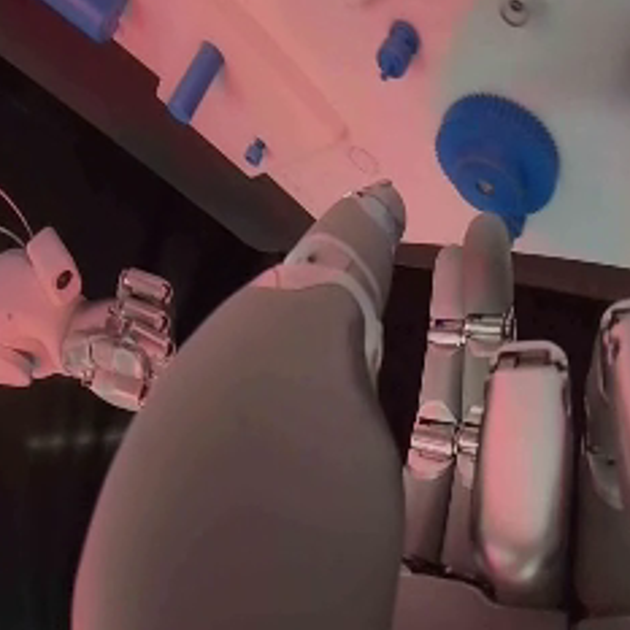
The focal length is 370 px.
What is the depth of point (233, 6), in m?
0.15
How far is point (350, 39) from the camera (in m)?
0.16
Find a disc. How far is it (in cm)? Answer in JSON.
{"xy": [496, 155], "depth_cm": 15.6}
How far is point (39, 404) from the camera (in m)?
0.66
